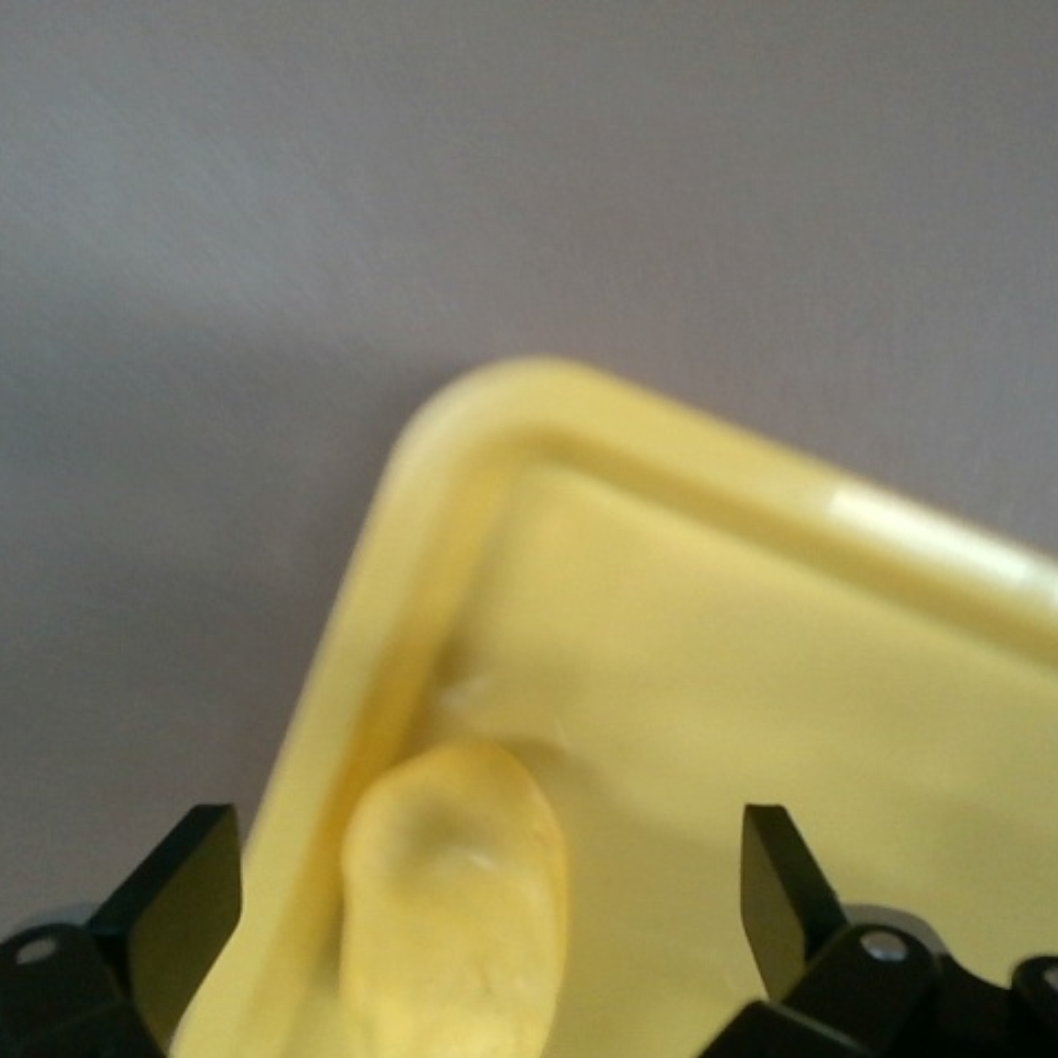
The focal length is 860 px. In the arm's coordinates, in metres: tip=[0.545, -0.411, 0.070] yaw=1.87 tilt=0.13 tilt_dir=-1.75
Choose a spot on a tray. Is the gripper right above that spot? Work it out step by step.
Tray: at (893, 728)
Where the gripper would land: (520, 800)
Gap right in the image ≈ 0.093 m
Gap up in the image ≈ 0.009 m
Image right, in the arm's axes = (cos(yaw), sin(yaw)) = (cos(1.87), sin(1.87)) = (-0.295, 0.956)
Image up, in the arm's axes = (-sin(yaw), cos(yaw)) = (-0.956, -0.295)
Move = gap right × image right + gap up × image up = 0.093 × (-0.295, 0.956) + 0.009 × (-0.956, -0.295) = (-0.036, 0.086) m
Target = tip + move = (0.545, -0.411) + (-0.036, 0.086) = (0.509, -0.325) m
Length of the move = √((-0.036)² + 0.086²) = 0.093 m
Lined up (within 0.02 m)? 0.093 ≥ 0.02, so no
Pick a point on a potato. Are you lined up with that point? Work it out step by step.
Potato: at (457, 904)
Where the gripper would land: (520, 800)
Gap right in the image ≈ -0.012 m
Gap up in the image ≈ -0.018 m
Image right, in the arm's axes = (cos(yaw), sin(yaw)) = (cos(1.87), sin(1.87)) = (-0.295, 0.956)
Image up, in the arm's axes = (-sin(yaw), cos(yaw)) = (-0.956, -0.295)
Move = gap right × image right + gap up × image up = -0.012 × (-0.295, 0.956) + (-0.018) × (-0.956, -0.295) = (0.021, -0.006) m
Target = tip + move = (0.545, -0.411) + (0.021, -0.006) = (0.566, -0.417) m
Length of the move = √(0.021² + (-0.006)²) = 0.022 m
Lined up (within 0.02 m)? 0.022 ≥ 0.02, so no
